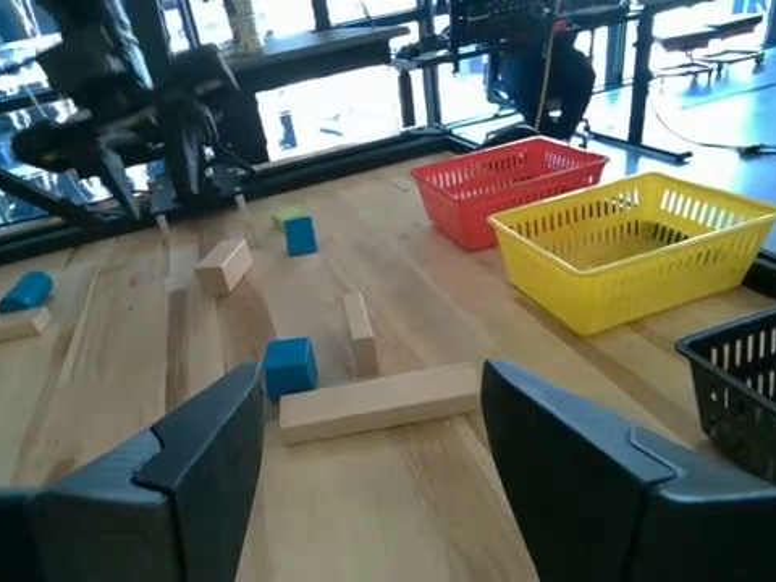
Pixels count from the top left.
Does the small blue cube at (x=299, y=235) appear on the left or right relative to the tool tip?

Left

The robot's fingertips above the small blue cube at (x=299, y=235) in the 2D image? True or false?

False

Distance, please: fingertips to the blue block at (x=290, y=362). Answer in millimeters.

Approximately 225 mm

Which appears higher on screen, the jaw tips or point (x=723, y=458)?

The jaw tips

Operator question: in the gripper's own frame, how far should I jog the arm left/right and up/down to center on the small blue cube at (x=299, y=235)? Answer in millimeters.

41 mm to the left; 79 mm down

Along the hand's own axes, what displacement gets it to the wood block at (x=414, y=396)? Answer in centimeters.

4.0 cm to the right; 10.9 cm down; 17.1 cm forward

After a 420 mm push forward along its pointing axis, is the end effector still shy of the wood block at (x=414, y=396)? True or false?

False

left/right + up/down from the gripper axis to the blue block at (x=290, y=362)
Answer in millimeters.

35 mm to the left; 101 mm down

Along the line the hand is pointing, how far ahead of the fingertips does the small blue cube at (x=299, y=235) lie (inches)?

Approximately 17.2 in

